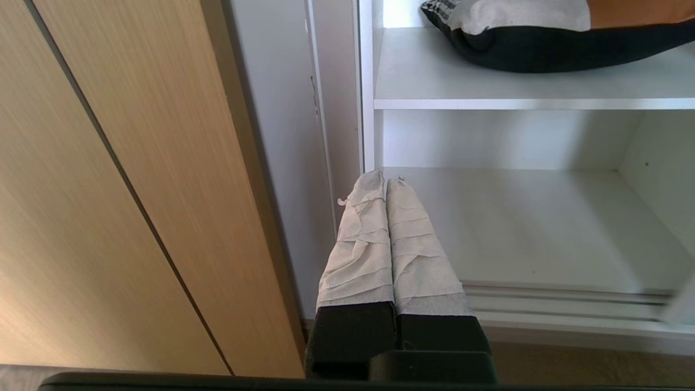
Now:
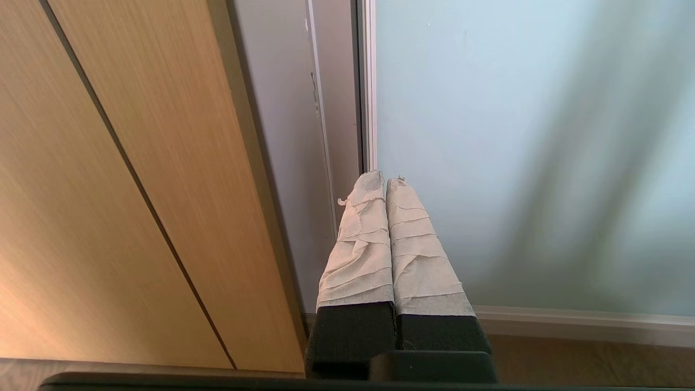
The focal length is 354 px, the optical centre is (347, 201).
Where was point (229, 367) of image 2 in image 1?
[227, 374]
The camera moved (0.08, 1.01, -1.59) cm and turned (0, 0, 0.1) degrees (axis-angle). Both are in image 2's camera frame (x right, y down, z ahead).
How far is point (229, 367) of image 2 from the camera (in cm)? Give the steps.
Same point in image 1: (227, 374)
Lens distortion: small
With the camera's turn undone = (227, 374) rotated by (0, 0, -0.1) degrees = (227, 374)
Disparity in y = 374 - 367 = 7 px, too small to triangulate
Depth by eye ≈ 84.3 cm
